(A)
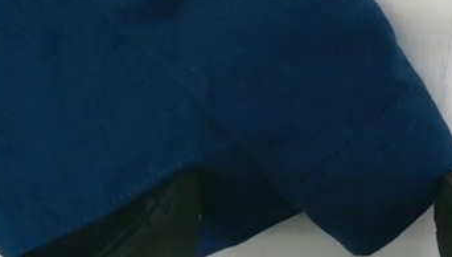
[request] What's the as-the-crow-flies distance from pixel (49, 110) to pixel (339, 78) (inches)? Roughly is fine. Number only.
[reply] 3
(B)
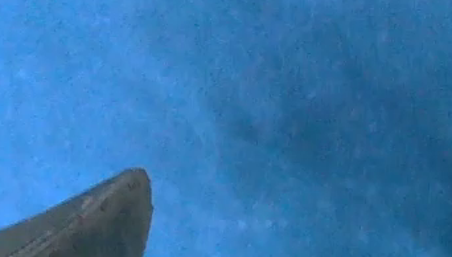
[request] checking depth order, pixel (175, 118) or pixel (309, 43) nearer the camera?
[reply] pixel (309, 43)
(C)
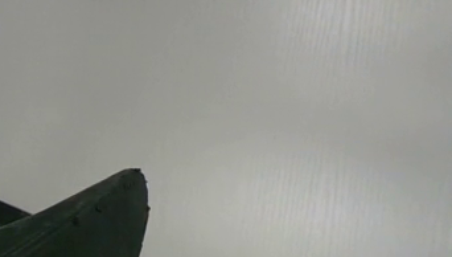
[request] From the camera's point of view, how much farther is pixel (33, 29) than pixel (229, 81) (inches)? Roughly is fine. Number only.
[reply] 4
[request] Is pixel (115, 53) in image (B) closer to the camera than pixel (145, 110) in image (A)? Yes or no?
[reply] no
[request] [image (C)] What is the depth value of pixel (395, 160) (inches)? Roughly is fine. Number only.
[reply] 11
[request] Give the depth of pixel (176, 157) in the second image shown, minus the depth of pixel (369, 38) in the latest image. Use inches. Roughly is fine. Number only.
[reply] -4
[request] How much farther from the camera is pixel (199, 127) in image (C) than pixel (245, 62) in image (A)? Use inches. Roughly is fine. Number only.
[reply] 9
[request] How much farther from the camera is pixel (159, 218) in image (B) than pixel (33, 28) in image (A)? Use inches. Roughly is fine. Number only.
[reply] 2
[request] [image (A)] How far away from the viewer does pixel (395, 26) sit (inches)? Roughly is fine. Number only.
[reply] 5
